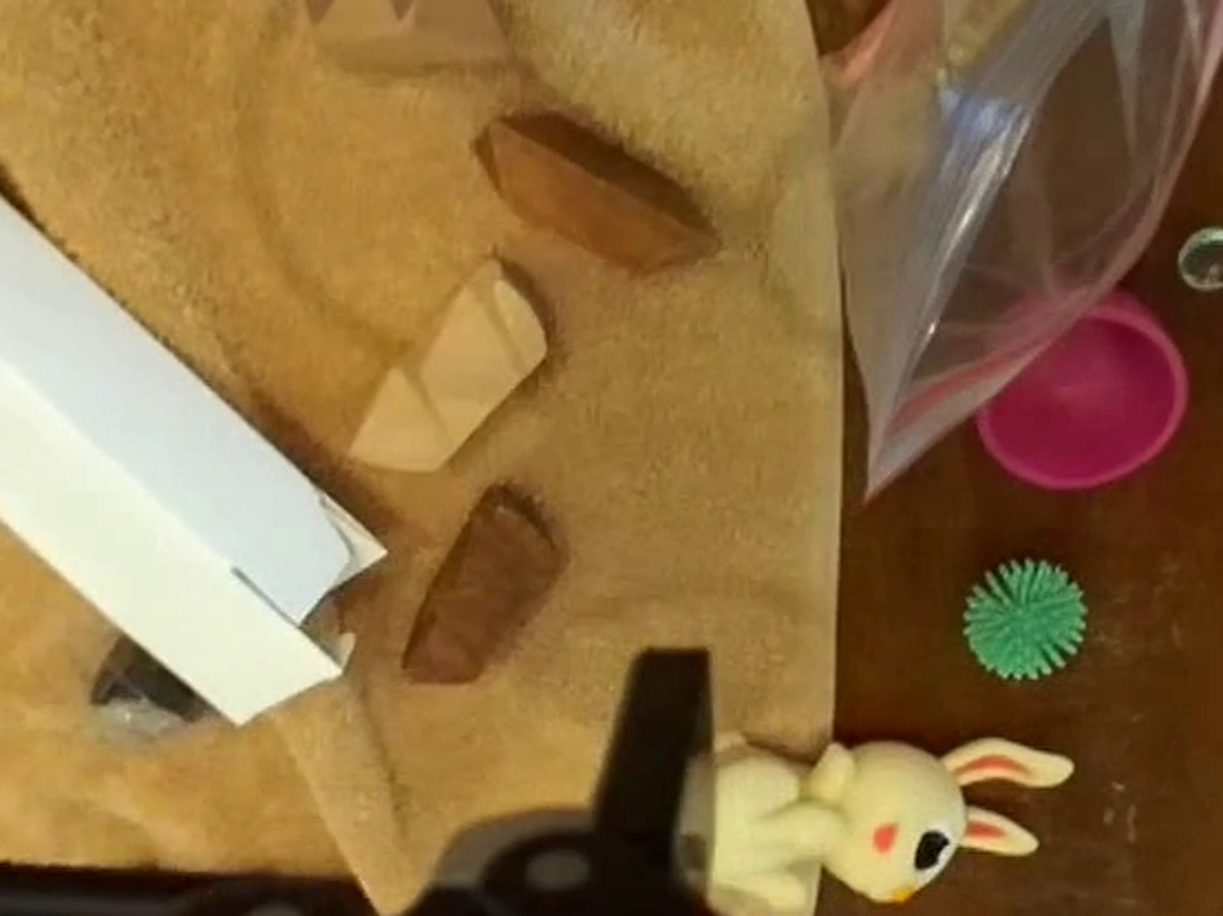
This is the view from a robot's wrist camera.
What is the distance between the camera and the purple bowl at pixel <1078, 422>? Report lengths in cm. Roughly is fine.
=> The camera is 48 cm from the purple bowl at pixel <1078, 422>.
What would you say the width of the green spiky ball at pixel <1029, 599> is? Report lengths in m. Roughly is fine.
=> Roughly 0.04 m.
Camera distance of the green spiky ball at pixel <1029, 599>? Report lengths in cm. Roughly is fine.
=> 51 cm or so.
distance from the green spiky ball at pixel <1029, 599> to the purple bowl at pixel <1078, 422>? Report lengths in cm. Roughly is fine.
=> Around 6 cm.
